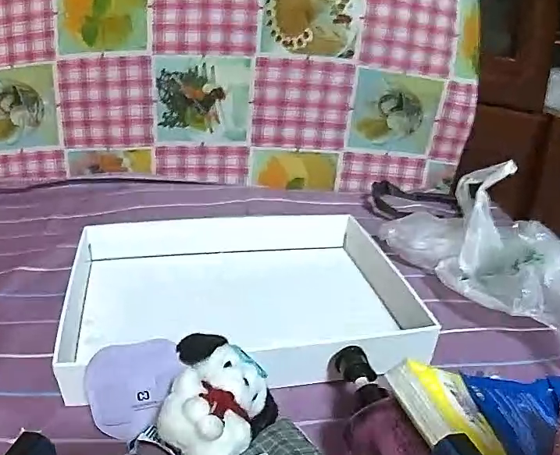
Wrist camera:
the surface at (408, 265) rearward offset from the white box at (411, 309):
4.5in
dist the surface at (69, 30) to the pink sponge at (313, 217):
not in view
